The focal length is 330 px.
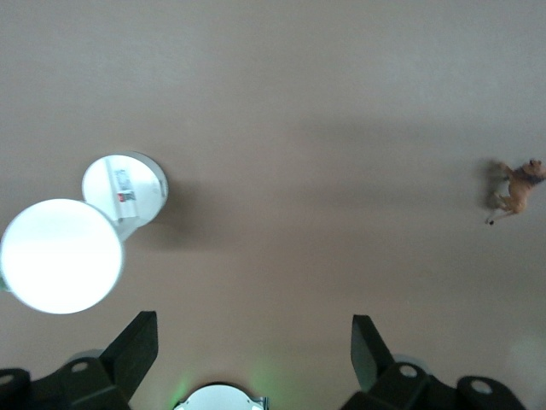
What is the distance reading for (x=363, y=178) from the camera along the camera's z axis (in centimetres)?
55.5

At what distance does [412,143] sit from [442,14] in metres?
0.187

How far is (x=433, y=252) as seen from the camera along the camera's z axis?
0.611 meters

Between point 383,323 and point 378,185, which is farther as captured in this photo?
point 383,323

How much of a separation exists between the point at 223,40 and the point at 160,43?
0.291ft

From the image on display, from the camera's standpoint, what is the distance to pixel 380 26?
0.478 metres

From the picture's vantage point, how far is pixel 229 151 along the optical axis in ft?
1.727

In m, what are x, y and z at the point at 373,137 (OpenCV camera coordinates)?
(0.157, -0.114, 0.533)

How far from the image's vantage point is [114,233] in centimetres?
33.8

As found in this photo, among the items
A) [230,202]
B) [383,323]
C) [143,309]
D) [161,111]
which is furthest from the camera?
[383,323]

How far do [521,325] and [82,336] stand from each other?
2.898ft

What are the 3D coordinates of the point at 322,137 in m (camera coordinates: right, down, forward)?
(0.075, -0.113, 0.528)

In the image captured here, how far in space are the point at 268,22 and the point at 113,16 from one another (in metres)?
0.215

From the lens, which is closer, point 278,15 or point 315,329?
point 278,15

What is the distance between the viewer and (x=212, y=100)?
1.637 feet

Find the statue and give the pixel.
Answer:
(514,189)

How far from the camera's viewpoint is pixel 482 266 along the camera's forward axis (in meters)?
0.628

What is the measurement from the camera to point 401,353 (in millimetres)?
686
